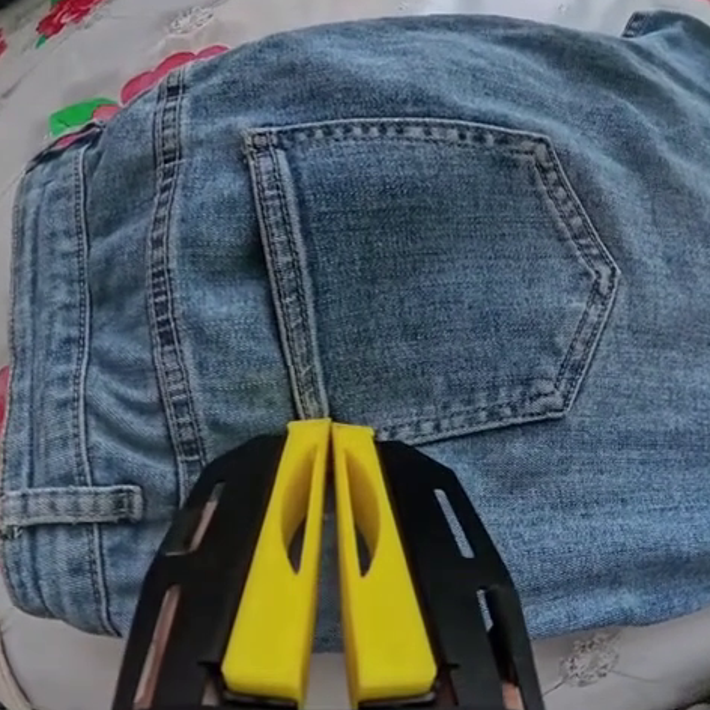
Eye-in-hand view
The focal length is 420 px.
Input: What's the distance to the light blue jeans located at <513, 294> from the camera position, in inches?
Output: 6.4
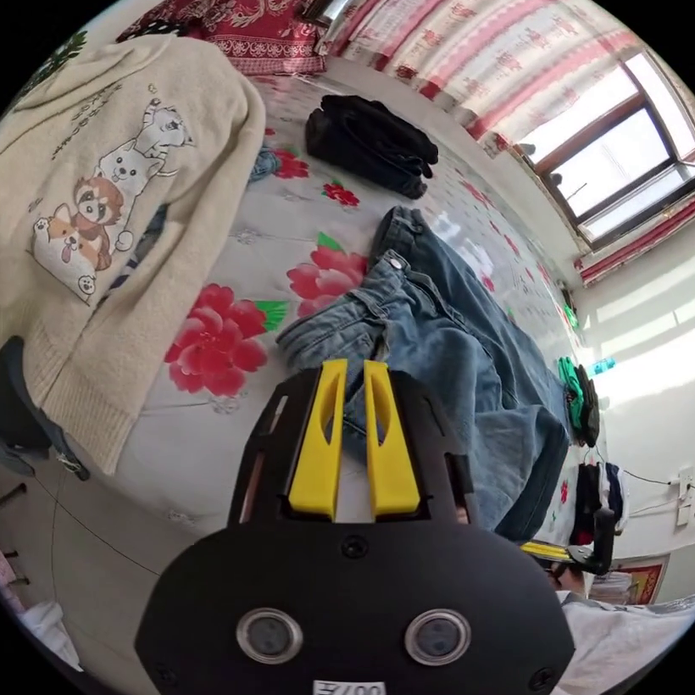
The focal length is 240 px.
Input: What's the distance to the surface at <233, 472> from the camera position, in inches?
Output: 7.5
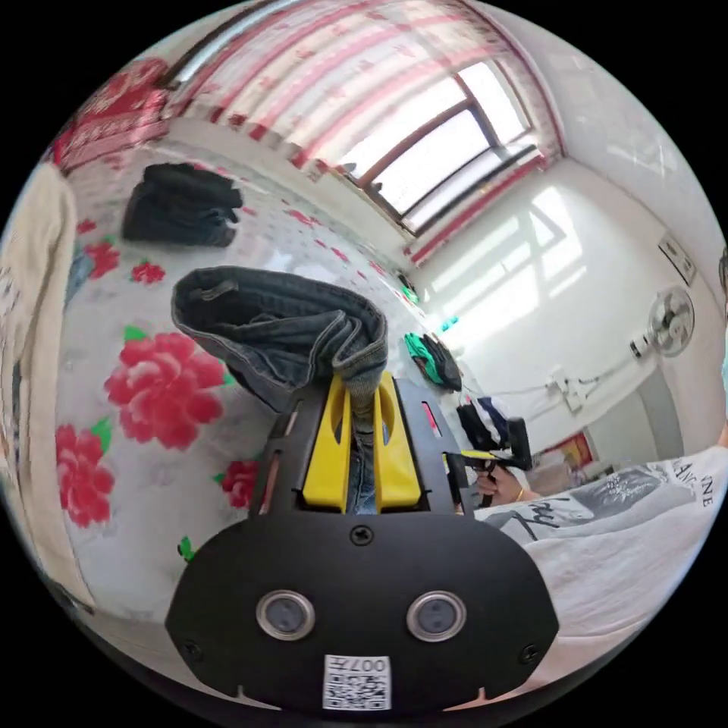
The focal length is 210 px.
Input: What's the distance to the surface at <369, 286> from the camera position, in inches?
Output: 47.4
